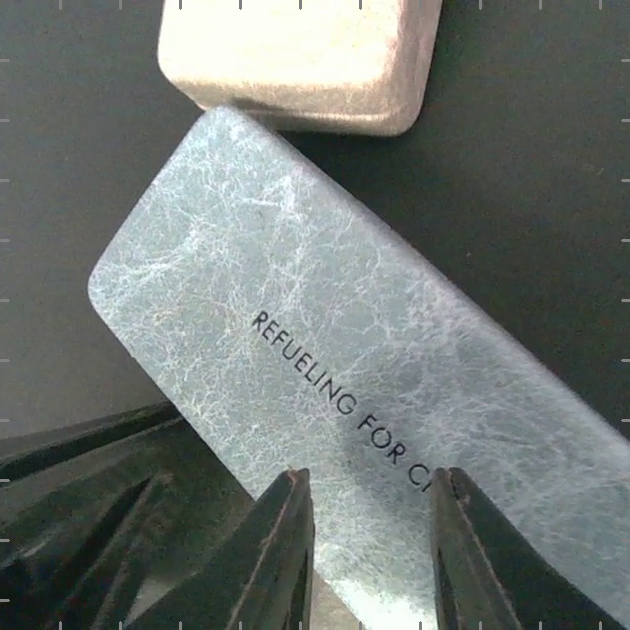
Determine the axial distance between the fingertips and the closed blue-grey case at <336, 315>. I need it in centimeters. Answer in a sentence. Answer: The closed blue-grey case at <336, 315> is 2.8 cm ahead.
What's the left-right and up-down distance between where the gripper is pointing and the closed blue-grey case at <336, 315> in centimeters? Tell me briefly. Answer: Approximately 0.8 cm to the left and 2.4 cm up.
